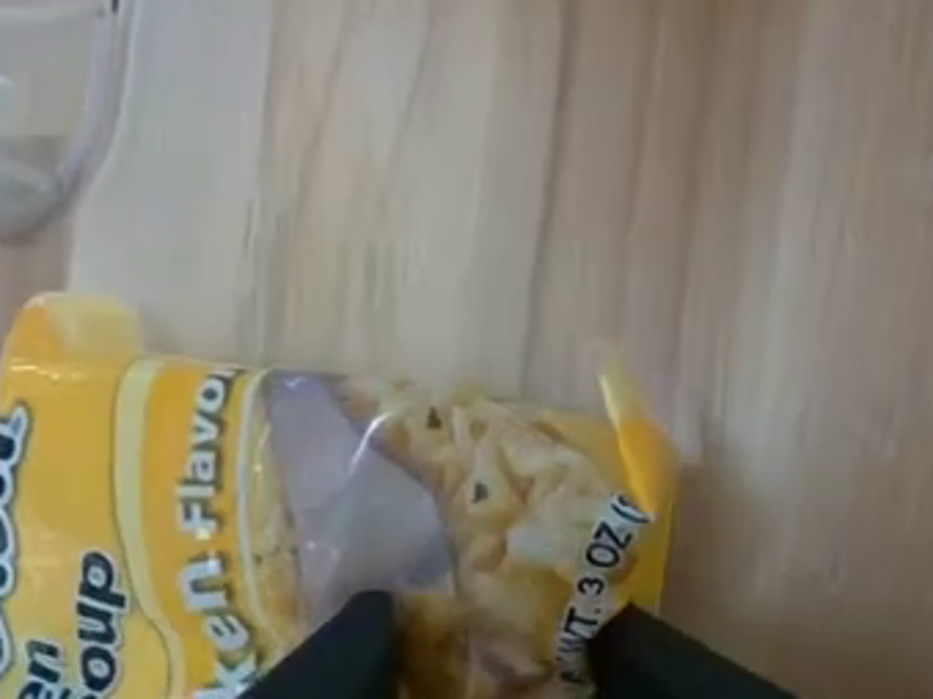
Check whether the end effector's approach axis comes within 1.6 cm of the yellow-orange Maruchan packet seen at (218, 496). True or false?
False.
